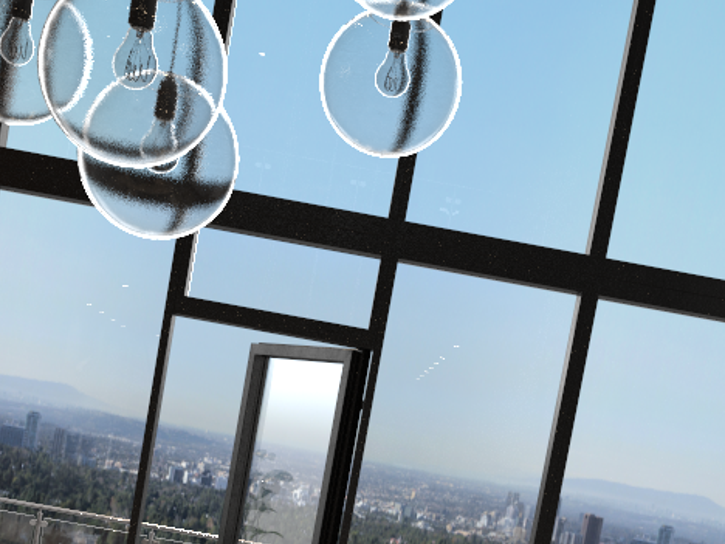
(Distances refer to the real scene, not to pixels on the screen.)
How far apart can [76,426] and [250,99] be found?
1560 millimetres

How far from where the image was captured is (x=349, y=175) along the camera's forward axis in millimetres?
5987

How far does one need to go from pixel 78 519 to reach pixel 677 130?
3.04 metres

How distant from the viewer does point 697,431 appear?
5.88 metres

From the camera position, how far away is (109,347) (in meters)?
5.87

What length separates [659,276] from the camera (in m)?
5.86

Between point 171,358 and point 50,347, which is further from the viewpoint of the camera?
point 171,358

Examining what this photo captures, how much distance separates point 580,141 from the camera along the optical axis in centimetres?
603

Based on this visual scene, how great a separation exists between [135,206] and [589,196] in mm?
4179

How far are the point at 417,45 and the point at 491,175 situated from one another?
12.2ft

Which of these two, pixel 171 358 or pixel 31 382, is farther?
pixel 171 358

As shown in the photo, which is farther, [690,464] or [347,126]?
[690,464]

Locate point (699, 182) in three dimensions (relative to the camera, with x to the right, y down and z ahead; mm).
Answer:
(1428, -363, 6021)

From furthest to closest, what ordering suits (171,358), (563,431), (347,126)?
(171,358) → (563,431) → (347,126)

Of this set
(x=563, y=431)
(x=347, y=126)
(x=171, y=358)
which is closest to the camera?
(x=347, y=126)

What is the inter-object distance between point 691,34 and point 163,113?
4.71 m

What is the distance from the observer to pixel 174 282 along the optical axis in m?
5.81

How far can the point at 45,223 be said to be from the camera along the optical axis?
5.93 m

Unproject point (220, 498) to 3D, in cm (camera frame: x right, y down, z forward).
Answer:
(-243, 379, 2298)

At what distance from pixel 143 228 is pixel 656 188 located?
4257 mm

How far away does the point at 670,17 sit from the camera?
6.11 m

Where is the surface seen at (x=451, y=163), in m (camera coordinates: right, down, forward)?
(0.38, -0.44, 6.01)

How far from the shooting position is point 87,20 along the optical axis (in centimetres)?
173
